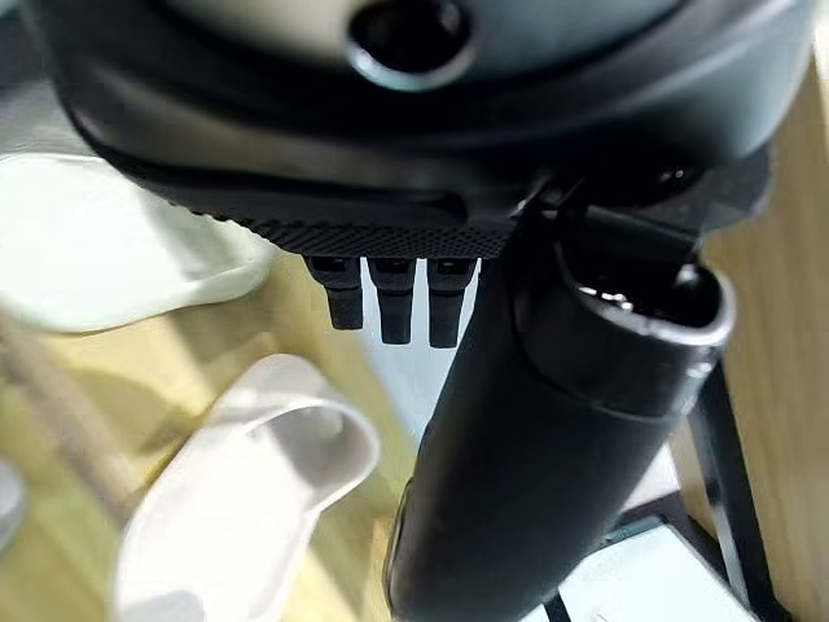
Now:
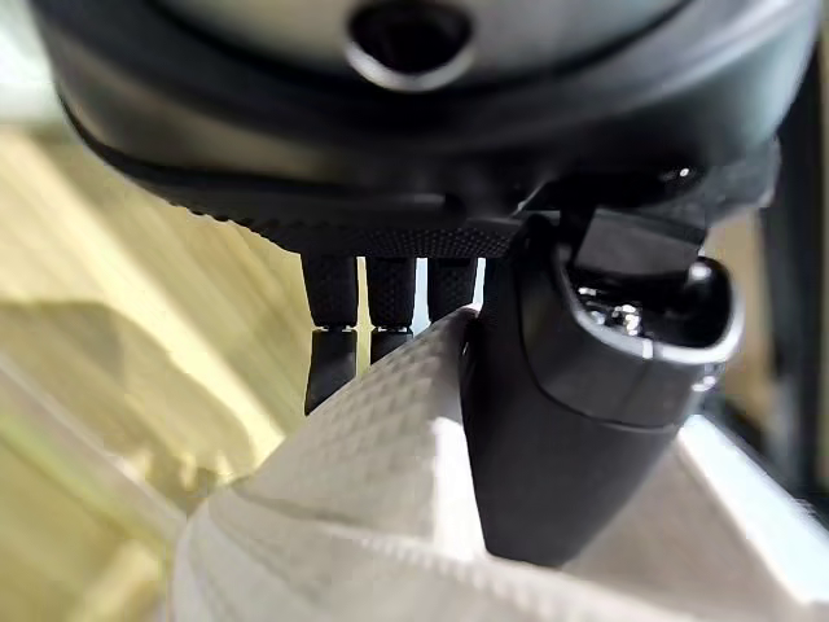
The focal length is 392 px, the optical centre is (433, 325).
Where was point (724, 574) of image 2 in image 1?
out of view
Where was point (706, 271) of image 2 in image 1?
on the gripper
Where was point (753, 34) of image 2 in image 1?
on the gripper
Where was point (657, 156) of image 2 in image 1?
on the gripper
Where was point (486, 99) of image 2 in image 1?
on the gripper
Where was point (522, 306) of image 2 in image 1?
on the gripper
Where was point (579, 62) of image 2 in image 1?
on the gripper
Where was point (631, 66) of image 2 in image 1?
on the gripper
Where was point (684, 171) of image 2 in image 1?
on the gripper
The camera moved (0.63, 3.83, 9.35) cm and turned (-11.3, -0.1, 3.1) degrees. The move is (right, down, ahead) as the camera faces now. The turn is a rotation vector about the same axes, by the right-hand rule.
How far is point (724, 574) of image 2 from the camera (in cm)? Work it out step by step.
Match in image 1: out of view, so can't triangulate
Estimated depth ~ 6.5 cm
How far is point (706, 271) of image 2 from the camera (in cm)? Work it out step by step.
Match in image 1: it moves with the camera, so can't triangulate
Estimated depth ~ 6.1 cm
